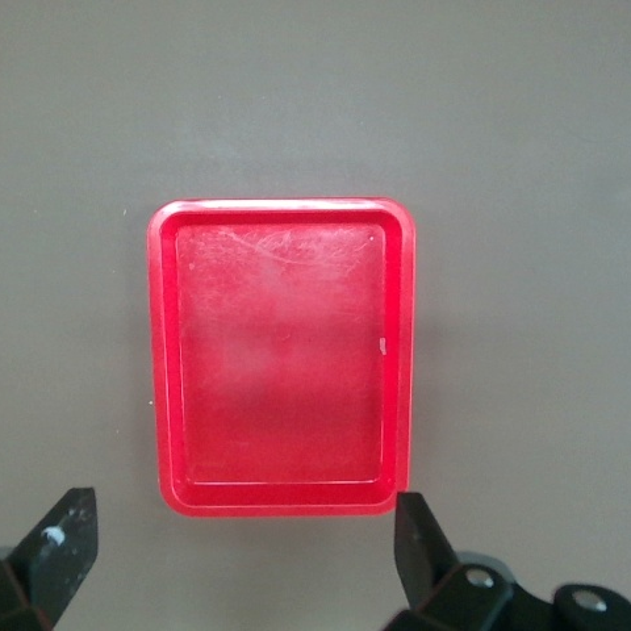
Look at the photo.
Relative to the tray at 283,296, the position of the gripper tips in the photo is lower.
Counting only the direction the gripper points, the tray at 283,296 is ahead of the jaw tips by 0.385 metres.
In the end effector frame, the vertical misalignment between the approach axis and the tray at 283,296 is 0.038 metres up.
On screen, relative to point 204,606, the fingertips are higher.
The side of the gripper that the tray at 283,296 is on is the right.
